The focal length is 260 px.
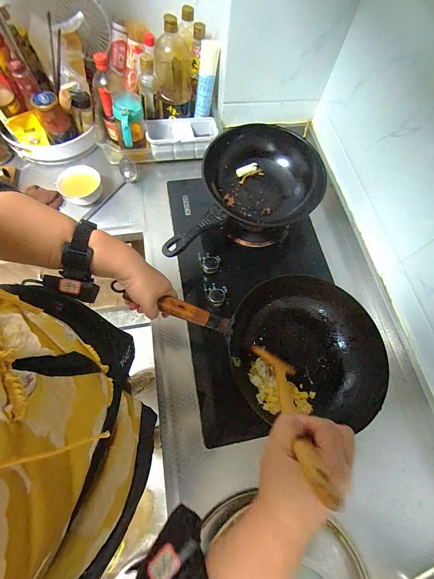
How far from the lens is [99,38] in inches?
28.01

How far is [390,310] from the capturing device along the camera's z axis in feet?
2.146

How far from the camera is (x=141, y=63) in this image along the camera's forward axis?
2.279 ft

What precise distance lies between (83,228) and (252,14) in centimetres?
84.2

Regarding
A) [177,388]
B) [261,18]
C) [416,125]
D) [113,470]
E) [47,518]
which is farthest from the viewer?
[177,388]

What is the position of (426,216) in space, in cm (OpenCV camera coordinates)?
(52.0, -18.1, 64.2)

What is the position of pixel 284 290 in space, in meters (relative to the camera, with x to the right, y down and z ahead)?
(0.148, 0.002, 0.568)

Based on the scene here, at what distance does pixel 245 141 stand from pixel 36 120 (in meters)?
0.568

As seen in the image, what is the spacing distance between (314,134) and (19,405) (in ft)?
3.400

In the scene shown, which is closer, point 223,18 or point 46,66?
point 46,66

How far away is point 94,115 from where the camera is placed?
76.3 centimetres

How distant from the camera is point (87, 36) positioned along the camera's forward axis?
709 millimetres

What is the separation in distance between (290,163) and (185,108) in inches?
15.09

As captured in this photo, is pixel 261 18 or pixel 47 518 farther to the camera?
pixel 261 18

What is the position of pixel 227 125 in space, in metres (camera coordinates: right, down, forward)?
(0.033, -0.532, 0.841)

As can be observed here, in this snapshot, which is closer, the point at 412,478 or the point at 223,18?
the point at 412,478

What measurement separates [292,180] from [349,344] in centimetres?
44.7

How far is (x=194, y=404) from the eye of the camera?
103.6cm

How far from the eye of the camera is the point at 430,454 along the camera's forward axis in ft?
1.887

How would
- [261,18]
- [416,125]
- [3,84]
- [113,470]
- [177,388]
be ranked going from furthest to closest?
1. [177,388]
2. [261,18]
3. [3,84]
4. [416,125]
5. [113,470]

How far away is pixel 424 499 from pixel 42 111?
128.0cm

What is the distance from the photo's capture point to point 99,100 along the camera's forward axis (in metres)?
0.714

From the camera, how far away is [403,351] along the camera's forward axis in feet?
2.060
